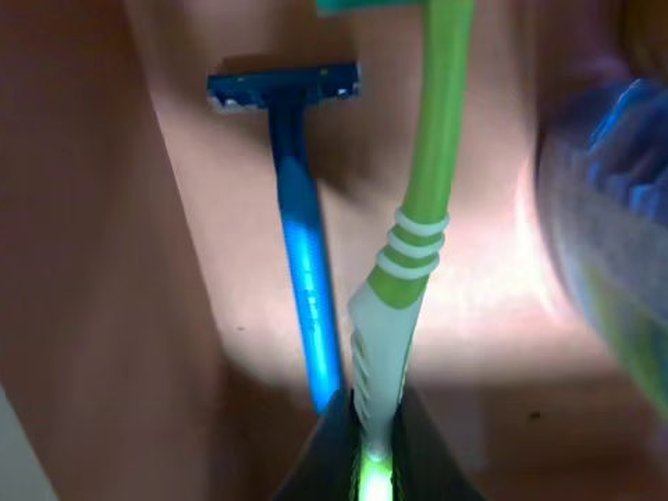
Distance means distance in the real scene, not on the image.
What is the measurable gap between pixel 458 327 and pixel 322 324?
0.047 meters

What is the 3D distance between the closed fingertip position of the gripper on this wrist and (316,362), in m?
0.054

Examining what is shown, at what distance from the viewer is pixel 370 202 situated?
13.9 centimetres

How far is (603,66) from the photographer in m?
0.120

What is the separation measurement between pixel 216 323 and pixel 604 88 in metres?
0.139

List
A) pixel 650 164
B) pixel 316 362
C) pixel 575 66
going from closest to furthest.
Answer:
pixel 650 164 → pixel 575 66 → pixel 316 362

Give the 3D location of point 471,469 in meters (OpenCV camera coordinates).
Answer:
(0.054, 0.087, 0.174)

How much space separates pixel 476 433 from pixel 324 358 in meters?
0.070

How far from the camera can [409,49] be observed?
123 millimetres

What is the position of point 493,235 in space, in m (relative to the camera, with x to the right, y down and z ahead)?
(0.051, -0.005, 0.140)

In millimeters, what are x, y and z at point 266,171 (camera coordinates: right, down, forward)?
(-20, -24, 138)

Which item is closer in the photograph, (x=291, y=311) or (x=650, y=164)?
(x=650, y=164)

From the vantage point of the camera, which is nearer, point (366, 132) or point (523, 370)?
point (366, 132)

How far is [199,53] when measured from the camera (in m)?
0.127

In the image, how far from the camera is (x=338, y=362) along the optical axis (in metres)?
0.151

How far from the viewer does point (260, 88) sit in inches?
4.83

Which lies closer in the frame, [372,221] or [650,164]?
[650,164]

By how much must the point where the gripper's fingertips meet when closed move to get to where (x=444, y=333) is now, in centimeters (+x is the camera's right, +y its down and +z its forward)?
(3.2, -0.5, 5.8)

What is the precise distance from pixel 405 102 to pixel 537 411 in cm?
12.1

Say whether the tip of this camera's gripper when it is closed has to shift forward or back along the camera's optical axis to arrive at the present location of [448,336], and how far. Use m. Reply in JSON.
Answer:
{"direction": "forward", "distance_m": 0.059}

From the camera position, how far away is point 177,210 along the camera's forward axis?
0.458ft

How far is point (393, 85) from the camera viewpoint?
12.7 cm

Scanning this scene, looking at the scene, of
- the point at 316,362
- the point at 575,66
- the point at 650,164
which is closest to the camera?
the point at 650,164

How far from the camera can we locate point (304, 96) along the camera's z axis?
0.123 metres

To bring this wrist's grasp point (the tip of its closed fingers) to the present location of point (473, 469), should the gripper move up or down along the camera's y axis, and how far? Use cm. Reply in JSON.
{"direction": "down", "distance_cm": 5.3}

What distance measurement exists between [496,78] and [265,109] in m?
0.065
